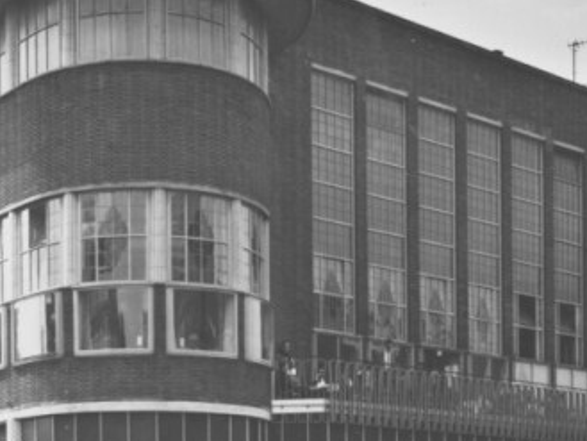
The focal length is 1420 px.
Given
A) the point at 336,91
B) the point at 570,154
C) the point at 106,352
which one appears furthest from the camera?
the point at 570,154

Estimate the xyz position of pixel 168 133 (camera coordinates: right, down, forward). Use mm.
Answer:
(-2548, -1786, 28995)

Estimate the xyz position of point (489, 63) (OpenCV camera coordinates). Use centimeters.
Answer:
(579, -465, 4311)

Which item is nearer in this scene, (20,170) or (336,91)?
(20,170)

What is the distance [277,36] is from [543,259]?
1408 cm

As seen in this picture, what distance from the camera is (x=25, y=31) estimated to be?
3101 cm

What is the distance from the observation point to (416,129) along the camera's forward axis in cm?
4041

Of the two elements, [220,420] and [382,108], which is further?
[382,108]

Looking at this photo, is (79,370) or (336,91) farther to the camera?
(336,91)

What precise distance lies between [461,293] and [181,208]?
14172 millimetres

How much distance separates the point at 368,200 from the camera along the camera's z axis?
127 ft

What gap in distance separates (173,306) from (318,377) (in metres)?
4.97

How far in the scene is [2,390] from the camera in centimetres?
3043

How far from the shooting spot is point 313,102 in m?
37.3

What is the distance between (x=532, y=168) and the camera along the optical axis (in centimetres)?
4404

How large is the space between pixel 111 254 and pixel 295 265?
26.6ft

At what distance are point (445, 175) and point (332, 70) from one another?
214 inches

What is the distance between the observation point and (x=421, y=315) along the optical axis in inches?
1567

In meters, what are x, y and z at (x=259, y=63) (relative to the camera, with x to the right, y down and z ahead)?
(-0.76, -3.49, 31.82)

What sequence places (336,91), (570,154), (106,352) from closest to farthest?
(106,352)
(336,91)
(570,154)

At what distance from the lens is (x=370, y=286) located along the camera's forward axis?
126 ft

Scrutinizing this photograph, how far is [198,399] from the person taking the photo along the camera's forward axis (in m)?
28.7

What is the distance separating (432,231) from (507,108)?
511 centimetres
